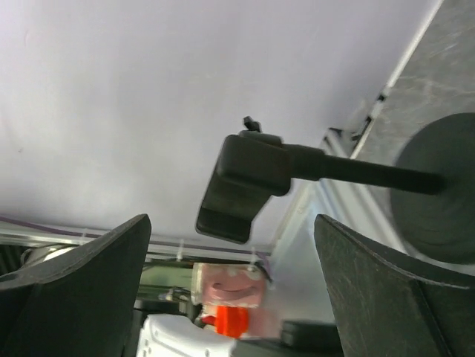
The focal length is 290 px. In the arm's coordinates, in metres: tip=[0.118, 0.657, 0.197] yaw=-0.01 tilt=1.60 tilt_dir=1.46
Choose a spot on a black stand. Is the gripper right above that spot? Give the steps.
Black stand: at (245, 182)
Where the gripper would land: right of the image
Error right in the image ≈ 0.023 m, after correcting for the viewing angle (in raw pixels, the point is left of the landing spot)
Error up in the image ≈ 0.005 m
Image right, in the arm's axes = (cos(yaw), sin(yaw)) = (cos(-0.01), sin(-0.01)) = (1.000, -0.010)
Image up, in the arm's axes = (-sin(yaw), cos(yaw)) = (0.010, 1.000)
Move = error right × image right + error up × image up = 0.023 × (1.000, -0.010) + 0.005 × (0.010, 1.000) = (0.023, 0.005) m
Goal = tip + move = (0.118, 0.657) + (0.023, 0.005) = (0.141, 0.662) m
Distance to move = √(0.023² + 0.005²) = 0.024 m
Lined up (within 0.02 m)? 0.024 ≥ 0.02, so no
